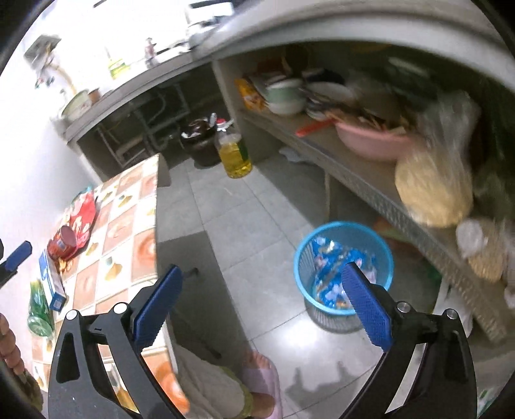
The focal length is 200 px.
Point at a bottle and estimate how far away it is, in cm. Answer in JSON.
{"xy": [231, 147], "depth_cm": 99.7}
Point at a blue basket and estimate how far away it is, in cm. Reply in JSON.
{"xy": [353, 234], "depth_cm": 49.8}
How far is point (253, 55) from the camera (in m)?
0.733
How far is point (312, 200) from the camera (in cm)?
85.2
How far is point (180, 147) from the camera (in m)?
1.378
